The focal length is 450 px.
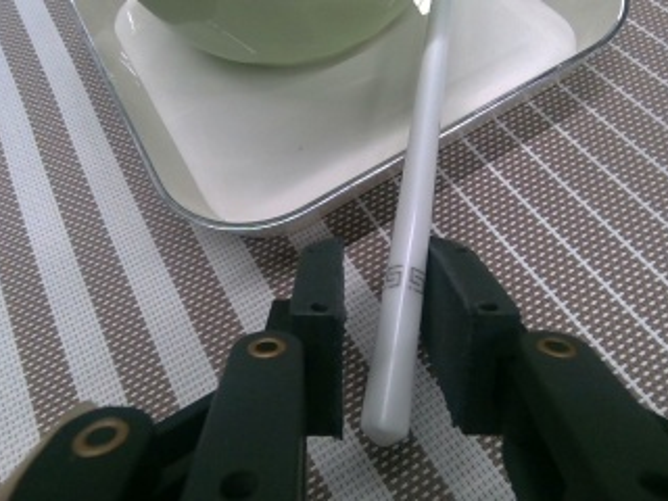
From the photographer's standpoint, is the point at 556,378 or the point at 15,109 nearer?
the point at 556,378

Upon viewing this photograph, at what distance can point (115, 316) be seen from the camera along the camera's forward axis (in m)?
0.13

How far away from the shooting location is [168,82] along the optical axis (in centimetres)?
16.0

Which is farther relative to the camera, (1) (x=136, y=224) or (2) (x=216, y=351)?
(1) (x=136, y=224)

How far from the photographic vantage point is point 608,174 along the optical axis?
0.13m

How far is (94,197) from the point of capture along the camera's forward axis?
0.14 metres

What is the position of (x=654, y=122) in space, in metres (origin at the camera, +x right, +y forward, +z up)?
(0.097, 0.135, 0.039)

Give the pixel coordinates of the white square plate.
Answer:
(239, 213)

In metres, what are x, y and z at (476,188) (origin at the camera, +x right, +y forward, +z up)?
(0.042, 0.131, 0.018)

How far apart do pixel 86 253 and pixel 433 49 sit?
11.5 centimetres

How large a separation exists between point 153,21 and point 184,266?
0.11m

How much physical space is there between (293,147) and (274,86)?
0.03 m

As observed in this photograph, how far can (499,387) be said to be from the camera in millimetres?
74

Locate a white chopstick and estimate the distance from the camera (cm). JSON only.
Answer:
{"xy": [412, 241], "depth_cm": 9.1}

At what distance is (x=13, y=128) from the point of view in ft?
0.54

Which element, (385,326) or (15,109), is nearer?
(385,326)

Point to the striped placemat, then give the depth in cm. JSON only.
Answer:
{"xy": [28, 272], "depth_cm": 13.5}

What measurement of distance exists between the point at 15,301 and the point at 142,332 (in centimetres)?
4.3

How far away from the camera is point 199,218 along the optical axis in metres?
0.12

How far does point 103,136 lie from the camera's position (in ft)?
0.51
